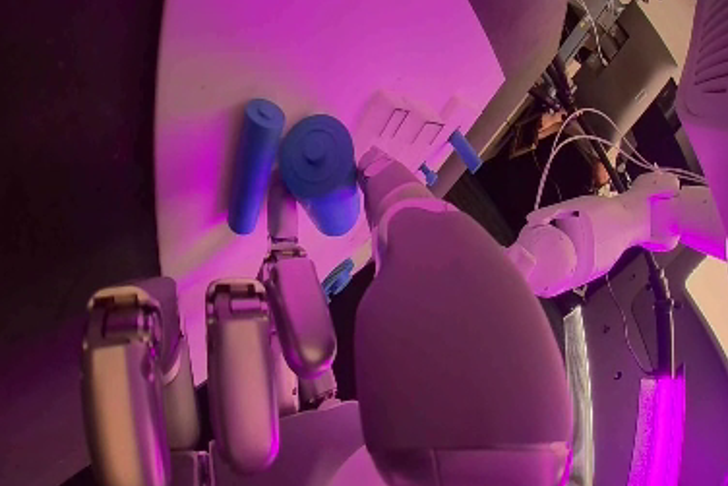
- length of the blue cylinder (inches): 2.0
